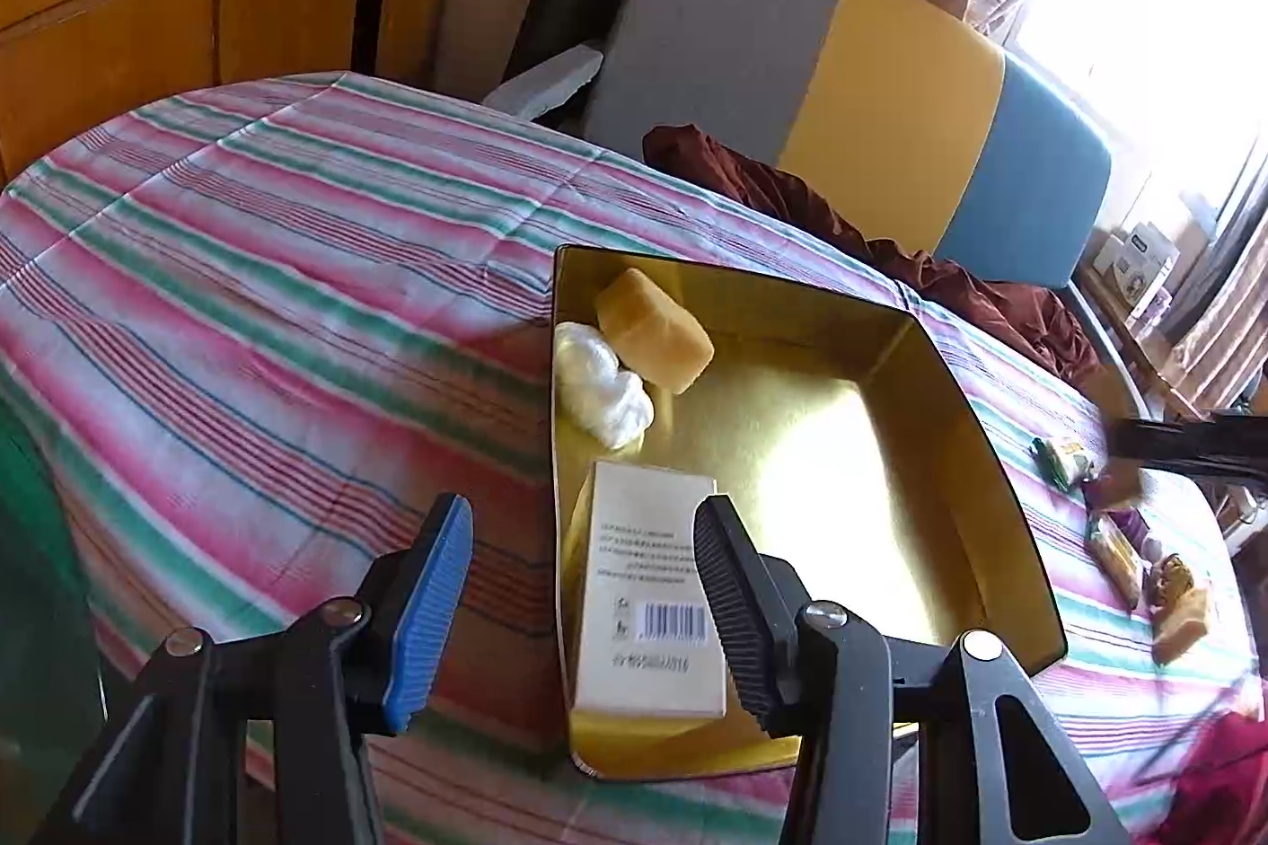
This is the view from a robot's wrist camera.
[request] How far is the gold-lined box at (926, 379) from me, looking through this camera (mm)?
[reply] 341 mm
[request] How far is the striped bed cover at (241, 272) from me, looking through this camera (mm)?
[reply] 315 mm
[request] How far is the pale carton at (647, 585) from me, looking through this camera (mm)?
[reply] 177 mm
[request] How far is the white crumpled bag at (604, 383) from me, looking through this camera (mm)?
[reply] 281 mm
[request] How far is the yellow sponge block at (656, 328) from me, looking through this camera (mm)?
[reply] 287 mm
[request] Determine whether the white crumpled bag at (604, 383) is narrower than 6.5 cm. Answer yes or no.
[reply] yes
